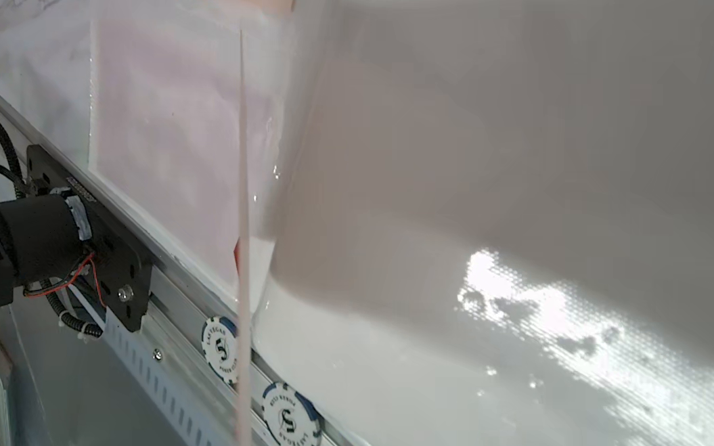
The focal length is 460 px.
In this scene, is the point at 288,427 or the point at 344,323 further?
the point at 288,427

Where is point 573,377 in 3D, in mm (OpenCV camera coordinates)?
(64, 45, 157)

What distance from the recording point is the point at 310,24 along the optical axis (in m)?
0.18

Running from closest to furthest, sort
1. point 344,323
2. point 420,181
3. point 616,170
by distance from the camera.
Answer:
point 616,170
point 420,181
point 344,323

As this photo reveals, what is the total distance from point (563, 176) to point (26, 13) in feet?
1.31

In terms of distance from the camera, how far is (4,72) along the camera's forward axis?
1.242ft

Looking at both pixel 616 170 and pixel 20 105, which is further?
pixel 20 105

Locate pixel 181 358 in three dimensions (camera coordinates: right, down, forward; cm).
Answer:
(-11.9, 8.6, 28.6)

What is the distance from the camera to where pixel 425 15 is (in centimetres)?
15.7

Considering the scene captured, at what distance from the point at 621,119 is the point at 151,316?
0.28 meters

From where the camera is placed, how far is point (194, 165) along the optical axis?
9.22 inches

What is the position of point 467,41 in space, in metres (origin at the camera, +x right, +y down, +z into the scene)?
(0.031, -0.050, 0.153)

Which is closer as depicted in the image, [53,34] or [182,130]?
[182,130]

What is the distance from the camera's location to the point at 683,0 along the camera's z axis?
13.0 centimetres

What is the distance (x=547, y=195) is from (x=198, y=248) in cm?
17.5

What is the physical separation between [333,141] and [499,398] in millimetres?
105

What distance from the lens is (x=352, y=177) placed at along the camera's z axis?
183 mm

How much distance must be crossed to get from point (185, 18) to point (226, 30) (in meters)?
0.03

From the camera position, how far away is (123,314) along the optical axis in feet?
1.01

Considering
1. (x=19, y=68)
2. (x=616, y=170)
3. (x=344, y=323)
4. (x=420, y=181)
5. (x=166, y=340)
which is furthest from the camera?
(x=19, y=68)

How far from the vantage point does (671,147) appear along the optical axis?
13.6 centimetres

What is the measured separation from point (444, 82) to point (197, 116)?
12.6cm

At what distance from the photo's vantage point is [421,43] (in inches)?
6.28
